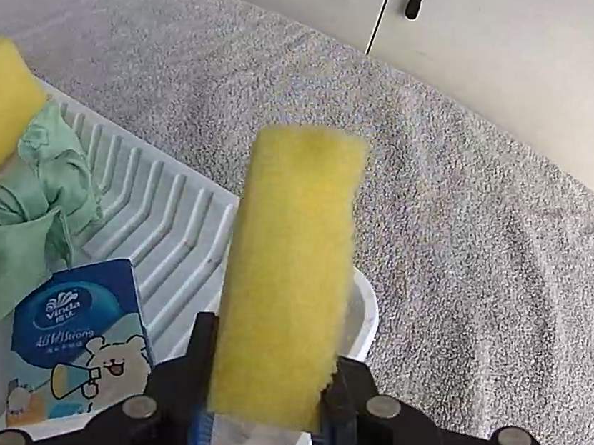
Does the yellow foam sponge block at [293, 236] have a width above 6cm? Return JSON. -> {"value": false}
Toward the green cloth at [15, 236]: does the yellow foam sponge block at [293, 236] go closer to the camera or farther from the camera? Return JSON. -> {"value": "farther"}
When the green cloth at [15, 236] is moved to the yellow foam sponge block at [293, 236], does it go right or left in the photo? Return JSON. -> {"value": "right"}
